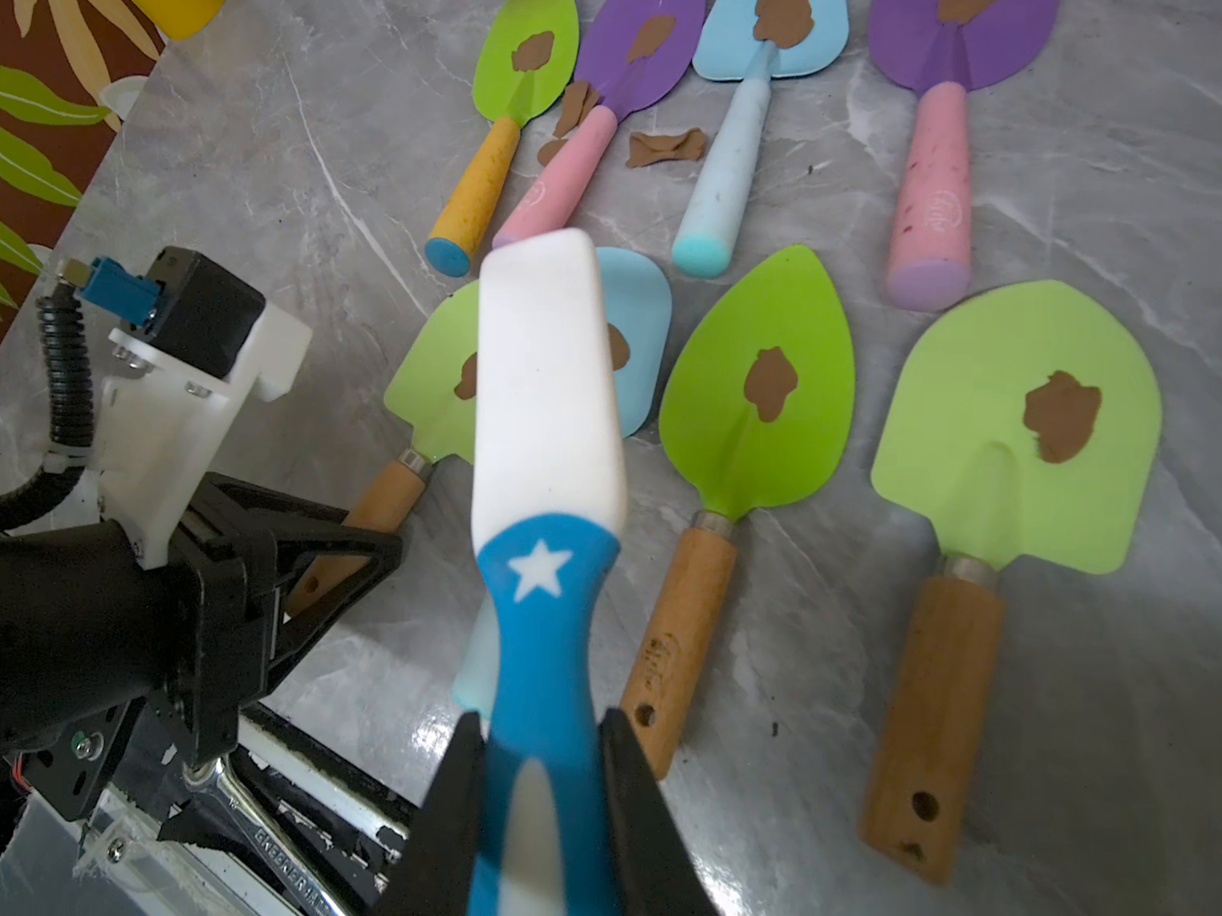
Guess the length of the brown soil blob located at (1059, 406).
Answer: ~2.8 cm
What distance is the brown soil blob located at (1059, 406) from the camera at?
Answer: ~18.8 cm
